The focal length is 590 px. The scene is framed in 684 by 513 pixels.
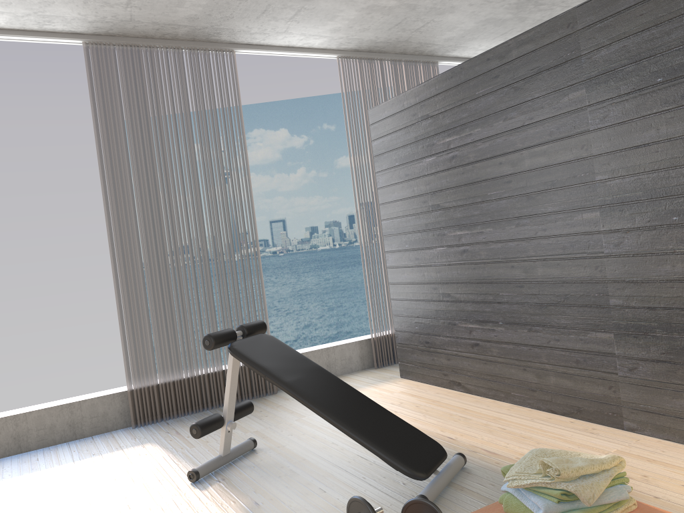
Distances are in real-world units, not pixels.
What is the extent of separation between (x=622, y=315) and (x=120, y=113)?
348cm

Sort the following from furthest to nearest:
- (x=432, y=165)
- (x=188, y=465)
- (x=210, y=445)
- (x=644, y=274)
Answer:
1. (x=432, y=165)
2. (x=210, y=445)
3. (x=188, y=465)
4. (x=644, y=274)

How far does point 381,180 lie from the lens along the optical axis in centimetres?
463

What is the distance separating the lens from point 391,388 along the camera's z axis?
14.5 ft

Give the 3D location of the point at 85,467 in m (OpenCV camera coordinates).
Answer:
(-1.50, 1.23, 3.46)

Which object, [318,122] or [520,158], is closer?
[520,158]

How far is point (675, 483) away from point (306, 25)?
12.2 ft

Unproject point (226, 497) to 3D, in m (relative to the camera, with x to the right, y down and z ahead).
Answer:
(-0.54, 1.12, 2.76)

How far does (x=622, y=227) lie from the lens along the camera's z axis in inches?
113

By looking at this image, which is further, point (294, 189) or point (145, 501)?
point (294, 189)

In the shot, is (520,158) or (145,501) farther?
(520,158)

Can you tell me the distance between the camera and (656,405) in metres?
2.82

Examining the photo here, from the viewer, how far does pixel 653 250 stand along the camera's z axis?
9.00 feet

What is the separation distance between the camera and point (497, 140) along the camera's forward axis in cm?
351

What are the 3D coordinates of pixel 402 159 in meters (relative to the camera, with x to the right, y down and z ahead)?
(0.44, -0.72, 4.36)

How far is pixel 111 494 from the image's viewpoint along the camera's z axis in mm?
2975

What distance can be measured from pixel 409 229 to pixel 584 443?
1.99 m

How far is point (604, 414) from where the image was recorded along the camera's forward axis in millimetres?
3084

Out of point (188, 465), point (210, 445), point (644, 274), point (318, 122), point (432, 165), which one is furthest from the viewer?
point (318, 122)

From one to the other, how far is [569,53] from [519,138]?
53cm

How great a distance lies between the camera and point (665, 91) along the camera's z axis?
2.61 m

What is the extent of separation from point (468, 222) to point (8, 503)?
3.03 metres

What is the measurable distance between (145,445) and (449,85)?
3.00 metres
